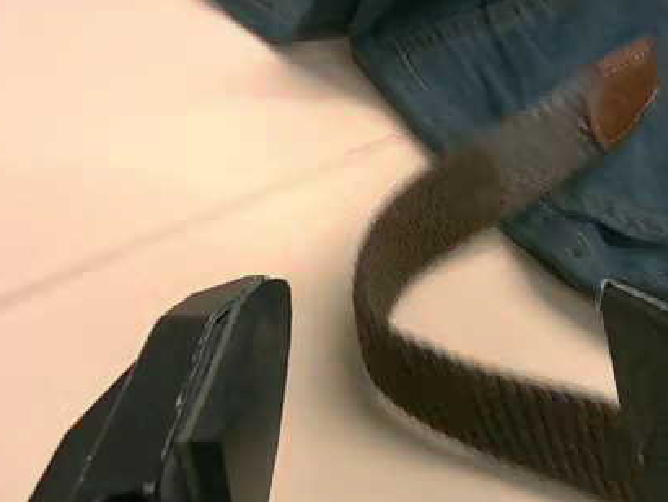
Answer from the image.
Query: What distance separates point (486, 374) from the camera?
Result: 0.170m
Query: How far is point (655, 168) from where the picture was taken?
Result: 0.251m
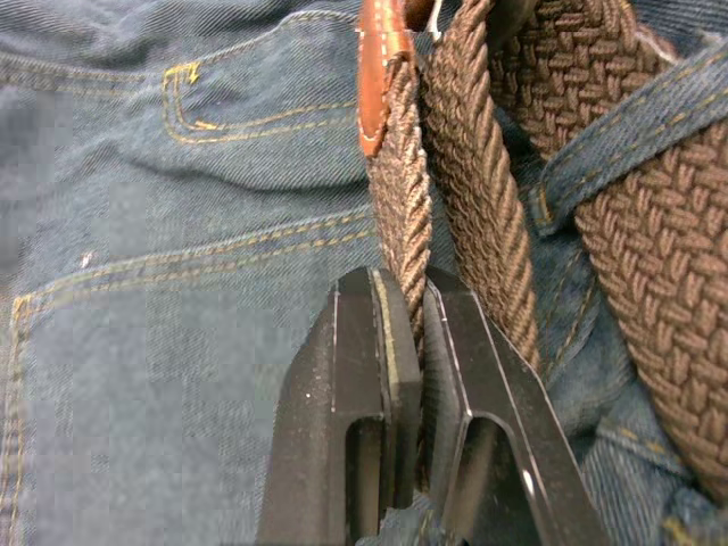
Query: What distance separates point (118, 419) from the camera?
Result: 0.147m
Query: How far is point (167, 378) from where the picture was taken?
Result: 0.143m
